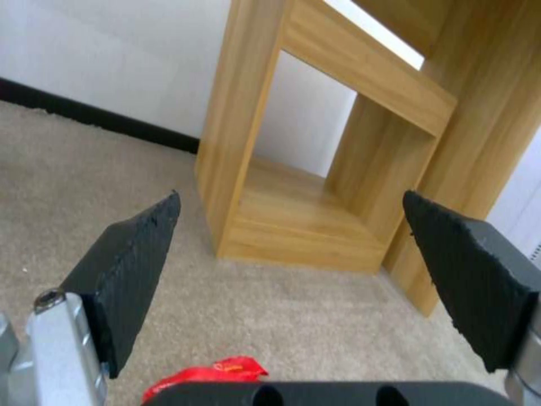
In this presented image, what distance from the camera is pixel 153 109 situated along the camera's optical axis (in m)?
0.919

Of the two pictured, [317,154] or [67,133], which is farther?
[317,154]

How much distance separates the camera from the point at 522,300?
71 millimetres

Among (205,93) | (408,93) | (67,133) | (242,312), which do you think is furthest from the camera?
(205,93)

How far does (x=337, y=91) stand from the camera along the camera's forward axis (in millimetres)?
1140

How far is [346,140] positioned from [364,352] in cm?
63.0

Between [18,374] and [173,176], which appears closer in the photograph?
[18,374]

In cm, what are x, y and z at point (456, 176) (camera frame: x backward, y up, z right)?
(-78.5, 4.9, 53.0)

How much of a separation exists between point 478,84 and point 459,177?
20.0 cm

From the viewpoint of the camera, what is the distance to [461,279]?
8.9 cm

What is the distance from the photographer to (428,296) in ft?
2.685

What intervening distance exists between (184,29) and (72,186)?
1.609 ft

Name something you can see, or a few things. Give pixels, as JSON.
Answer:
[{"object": "red wrapper", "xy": [208, 375]}]

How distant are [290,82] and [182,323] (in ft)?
2.614

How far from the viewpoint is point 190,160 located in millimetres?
969

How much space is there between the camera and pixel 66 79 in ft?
2.629

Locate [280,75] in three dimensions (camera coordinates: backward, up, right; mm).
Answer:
(-1033, 350, 31)

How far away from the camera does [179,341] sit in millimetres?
452
